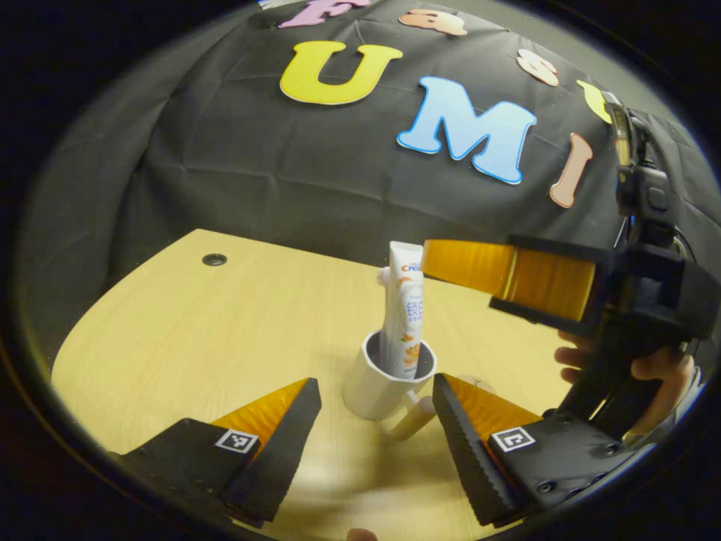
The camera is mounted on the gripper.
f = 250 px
From the viewpoint of this photo, the point at (191, 162) is 541 millimeters away.
The distance between the lens and the white cup seen at (382, 387) is 200 millimeters.
Checking the point at (378, 401) against the desktop seen at (214, 258), the one with less depth is the point at (378, 401).
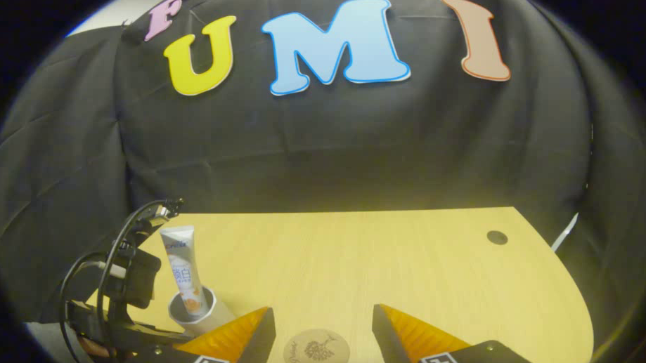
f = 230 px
From the viewpoint of this photo, the round cork coaster seen at (317, 353) is 212 millimeters away.
The distance between the lens and the point at (391, 61) is 446 millimeters.
Checking the yellow wooden desk seen at (365, 263) against the point at (308, 243), the one with less depth is the yellow wooden desk seen at (365, 263).
